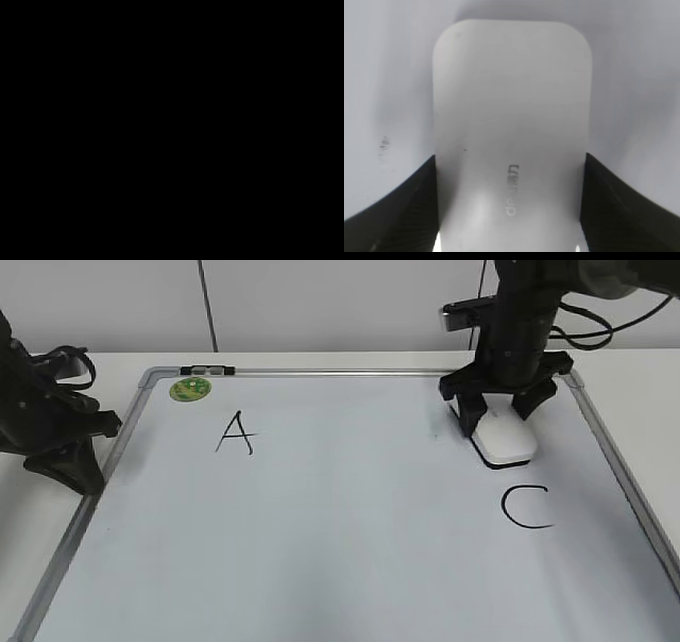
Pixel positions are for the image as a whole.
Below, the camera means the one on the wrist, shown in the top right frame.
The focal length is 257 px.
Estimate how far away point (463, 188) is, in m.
0.109
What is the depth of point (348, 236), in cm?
6.2
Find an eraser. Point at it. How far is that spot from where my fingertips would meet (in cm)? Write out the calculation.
Where the fingertips would meet: pixel (510, 170), depth ≈ 12.1 cm
Eraser: pixel (512, 105), depth ≈ 10.4 cm
Forward = object depth - fingertip depth = 10.4 - 12.1 = -1.7 cm
Right of the fingertips ≈ 0.1 cm
Down from the fingertips ≈ -3.0 cm
Straight-line distance = √(forward² + right² + down²) = √((-1.7)² + 0.1² + (-3.0)²) = 3.4 cm
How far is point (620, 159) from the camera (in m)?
0.142
